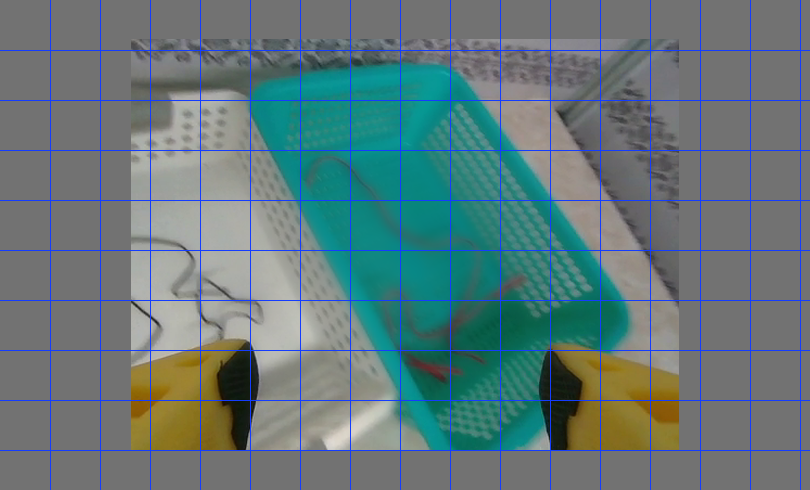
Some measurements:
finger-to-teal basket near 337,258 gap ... 22.3 centimeters
